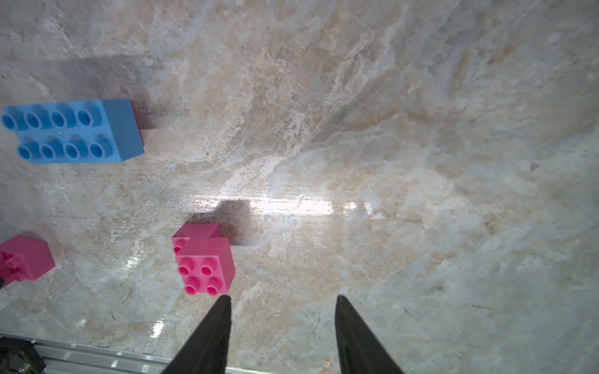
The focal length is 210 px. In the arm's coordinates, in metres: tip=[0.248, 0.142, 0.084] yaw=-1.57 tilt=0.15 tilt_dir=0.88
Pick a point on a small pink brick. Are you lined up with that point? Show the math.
Small pink brick: at (192, 230)
Where the gripper would land: (299, 220)
Offset right in the picture ≈ -0.085 m
Offset up in the picture ≈ -0.010 m
Picture right, in the arm's axes = (cos(yaw), sin(yaw)) = (cos(-1.57), sin(-1.57)) = (0.001, -1.000)
Picture up, in the arm's axes = (-sin(yaw), cos(yaw)) = (1.000, 0.001)
Move = offset right × picture right + offset up × picture up = -0.085 × (0.001, -1.000) + (-0.010) × (1.000, 0.001) = (-0.010, 0.085) m
Goal = tip + move = (0.248, 0.142) + (-0.010, 0.085) = (0.238, 0.227) m
Length of the move = √((-0.010)² + 0.085²) = 0.086 m
Lined up (within 0.02 m)? 0.086 ≥ 0.02, so no
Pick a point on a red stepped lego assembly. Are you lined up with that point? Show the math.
Red stepped lego assembly: at (202, 251)
Where the gripper would land: (299, 220)
Offset right in the picture ≈ -0.063 m
Offset up in the picture ≈ -0.008 m
Picture right, in the arm's axes = (cos(yaw), sin(yaw)) = (cos(-1.57), sin(-1.57)) = (0.001, -1.000)
Picture up, in the arm's axes = (-sin(yaw), cos(yaw)) = (1.000, 0.001)
Move = offset right × picture right + offset up × picture up = -0.063 × (0.001, -1.000) + (-0.008) × (1.000, 0.001) = (-0.008, 0.063) m
Goal = tip + move = (0.248, 0.142) + (-0.008, 0.063) = (0.240, 0.205) m
Length of the move = √((-0.008)² + 0.063²) = 0.064 m
Lined up (within 0.02 m)? 0.064 ≥ 0.02, so no
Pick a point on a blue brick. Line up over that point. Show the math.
Blue brick: at (88, 131)
Where the gripper would land: (299, 220)
Offset right in the picture ≈ -0.115 m
Offset up in the picture ≈ 0.066 m
Picture right, in the arm's axes = (cos(yaw), sin(yaw)) = (cos(-1.57), sin(-1.57)) = (0.001, -1.000)
Picture up, in the arm's axes = (-sin(yaw), cos(yaw)) = (1.000, 0.001)
Move = offset right × picture right + offset up × picture up = -0.115 × (0.001, -1.000) + 0.066 × (1.000, 0.001) = (0.066, 0.115) m
Goal = tip + move = (0.248, 0.142) + (0.066, 0.115) = (0.314, 0.257) m
Length of the move = √(0.066² + 0.115²) = 0.133 m
Lined up before moving (within 0.02 m)? 0.133 ≥ 0.02, so no
